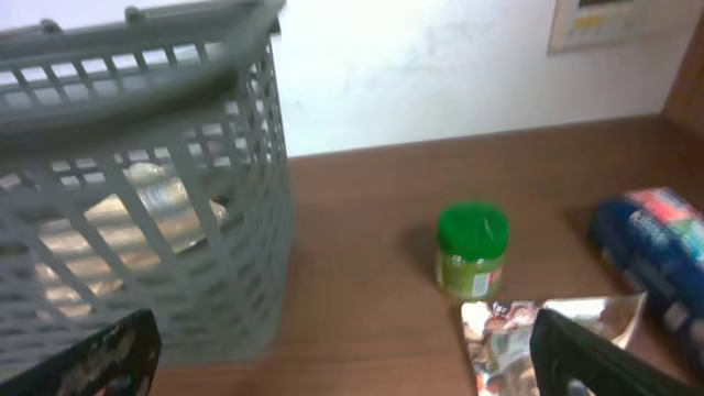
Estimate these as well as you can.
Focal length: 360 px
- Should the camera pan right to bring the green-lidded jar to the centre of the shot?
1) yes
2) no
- 1) yes
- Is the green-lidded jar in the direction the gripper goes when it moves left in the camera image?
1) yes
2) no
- 2) no
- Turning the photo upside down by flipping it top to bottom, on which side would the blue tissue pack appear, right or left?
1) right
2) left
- 1) right
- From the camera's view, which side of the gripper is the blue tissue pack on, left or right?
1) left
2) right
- 2) right
